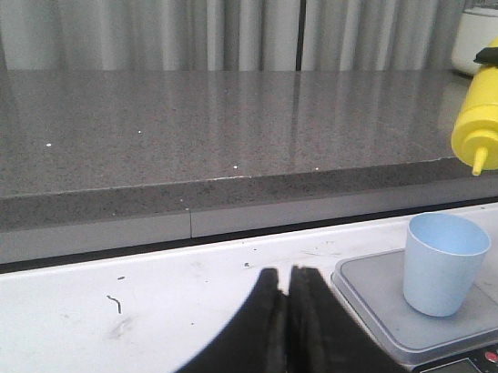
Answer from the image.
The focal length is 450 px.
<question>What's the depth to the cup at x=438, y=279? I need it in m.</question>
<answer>0.411 m</answer>
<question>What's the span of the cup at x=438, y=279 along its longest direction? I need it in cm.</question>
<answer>10.1 cm</answer>
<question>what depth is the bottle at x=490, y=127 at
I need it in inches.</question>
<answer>15.6 in</answer>
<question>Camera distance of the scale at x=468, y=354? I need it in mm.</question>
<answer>421 mm</answer>
